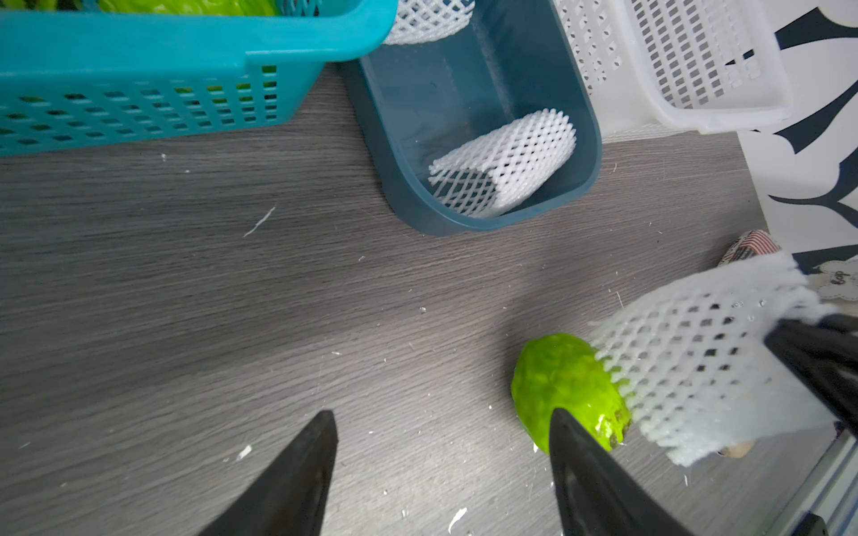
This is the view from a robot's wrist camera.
lateral and vertical end effector move to the dark blue bin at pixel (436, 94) (m) = left by 0.000; up by 0.089
the dark blue bin range from camera (m) = 0.237
